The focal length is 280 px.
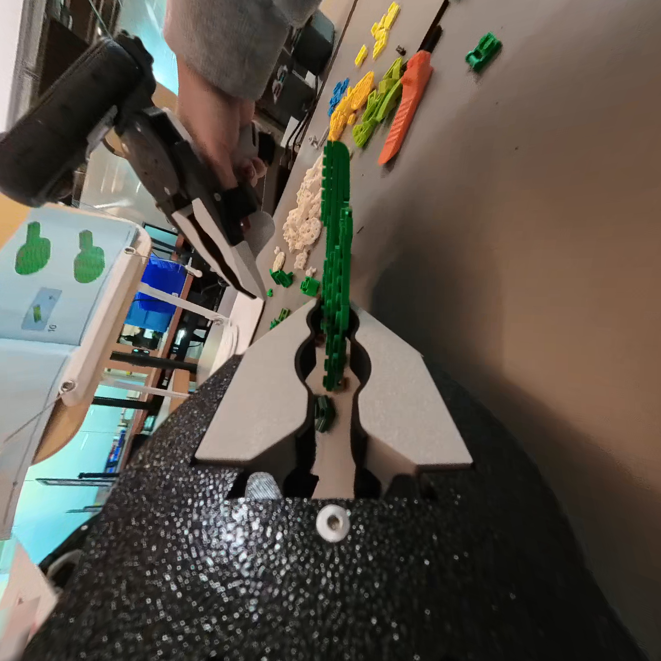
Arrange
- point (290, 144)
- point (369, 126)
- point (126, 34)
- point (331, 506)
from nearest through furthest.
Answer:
point (331, 506) → point (126, 34) → point (369, 126) → point (290, 144)

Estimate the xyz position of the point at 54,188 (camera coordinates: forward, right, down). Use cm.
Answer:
(16.7, -16.6, -8.5)

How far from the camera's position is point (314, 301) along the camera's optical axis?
0.413 feet

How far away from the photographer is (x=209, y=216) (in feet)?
0.694

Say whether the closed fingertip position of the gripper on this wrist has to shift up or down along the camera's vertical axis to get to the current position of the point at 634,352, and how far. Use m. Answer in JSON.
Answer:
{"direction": "down", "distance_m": 0.021}

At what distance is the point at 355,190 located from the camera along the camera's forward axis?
23.7cm

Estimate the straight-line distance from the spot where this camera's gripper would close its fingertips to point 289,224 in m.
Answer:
0.223

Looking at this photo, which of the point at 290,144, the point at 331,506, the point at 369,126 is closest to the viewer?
the point at 331,506

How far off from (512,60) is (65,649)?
9.35 inches

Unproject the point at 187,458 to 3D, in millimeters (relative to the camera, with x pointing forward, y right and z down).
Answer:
(64, -33, 29)

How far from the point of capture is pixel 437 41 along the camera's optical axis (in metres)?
0.194

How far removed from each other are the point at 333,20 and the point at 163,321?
1933 mm

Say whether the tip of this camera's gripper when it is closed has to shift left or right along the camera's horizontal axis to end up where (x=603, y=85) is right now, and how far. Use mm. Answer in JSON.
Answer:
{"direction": "right", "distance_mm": 97}

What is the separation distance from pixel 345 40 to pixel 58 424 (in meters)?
0.588

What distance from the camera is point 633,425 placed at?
2.83 inches

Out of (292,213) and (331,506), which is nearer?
(331,506)

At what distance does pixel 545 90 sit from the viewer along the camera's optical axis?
117 mm

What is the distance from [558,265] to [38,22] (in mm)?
4390

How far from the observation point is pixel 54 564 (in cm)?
39.1

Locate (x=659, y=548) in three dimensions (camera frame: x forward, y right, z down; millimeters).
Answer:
(64, 75, 50)

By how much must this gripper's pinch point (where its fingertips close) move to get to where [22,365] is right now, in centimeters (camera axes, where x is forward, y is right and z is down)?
(13.6, -32.0, 5.1)

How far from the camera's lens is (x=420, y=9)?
229 mm

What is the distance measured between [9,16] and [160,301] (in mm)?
2954

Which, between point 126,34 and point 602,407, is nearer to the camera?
point 602,407

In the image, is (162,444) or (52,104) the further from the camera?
(52,104)

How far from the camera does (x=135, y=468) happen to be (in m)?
0.062

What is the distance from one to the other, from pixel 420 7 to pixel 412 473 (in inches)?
13.59
